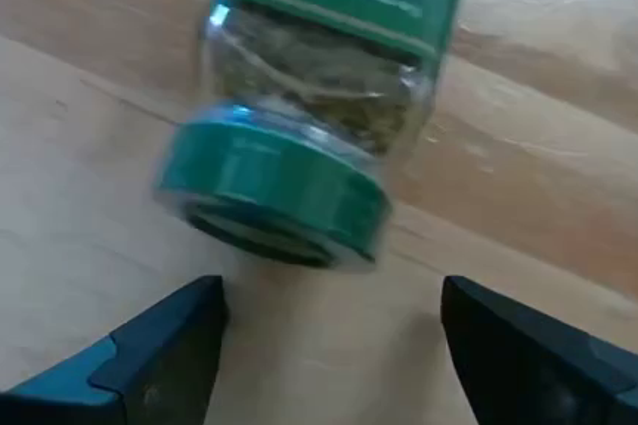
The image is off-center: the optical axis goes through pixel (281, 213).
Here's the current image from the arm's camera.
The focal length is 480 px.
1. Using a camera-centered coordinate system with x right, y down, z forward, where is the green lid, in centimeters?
(-0.3, -0.3, 7.4)
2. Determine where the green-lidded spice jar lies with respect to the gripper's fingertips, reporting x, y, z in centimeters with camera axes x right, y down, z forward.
(-0.4, -5.0, -2.7)
